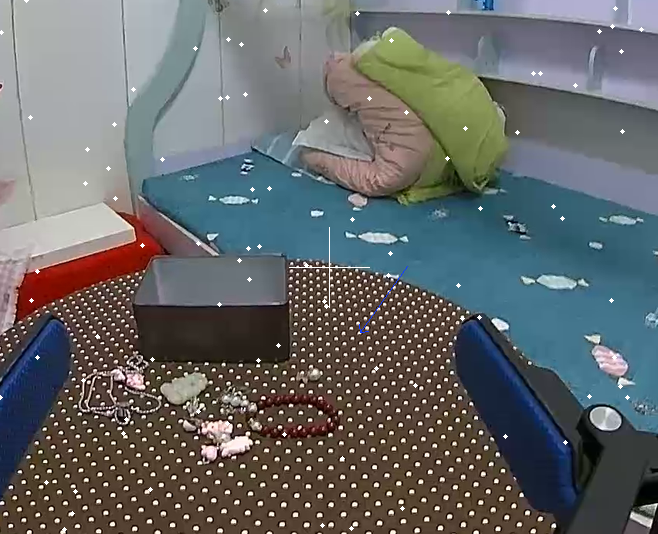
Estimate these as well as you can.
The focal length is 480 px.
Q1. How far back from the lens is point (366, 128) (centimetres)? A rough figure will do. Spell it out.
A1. one hundred fifty-four centimetres

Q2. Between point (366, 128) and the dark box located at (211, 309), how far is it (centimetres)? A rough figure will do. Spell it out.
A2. one hundred twenty-five centimetres

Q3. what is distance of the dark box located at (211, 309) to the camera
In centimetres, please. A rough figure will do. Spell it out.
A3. forty-one centimetres

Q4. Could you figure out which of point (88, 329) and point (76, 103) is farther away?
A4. point (76, 103)

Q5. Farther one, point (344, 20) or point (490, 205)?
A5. point (344, 20)

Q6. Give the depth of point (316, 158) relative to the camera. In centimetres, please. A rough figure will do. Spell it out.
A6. one hundred sixty-nine centimetres

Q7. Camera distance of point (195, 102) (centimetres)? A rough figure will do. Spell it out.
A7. one hundred sixty-nine centimetres

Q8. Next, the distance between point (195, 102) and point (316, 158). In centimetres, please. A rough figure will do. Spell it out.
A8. fifty-two centimetres

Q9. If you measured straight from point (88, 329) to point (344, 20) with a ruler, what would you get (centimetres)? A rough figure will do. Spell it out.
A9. two hundred one centimetres

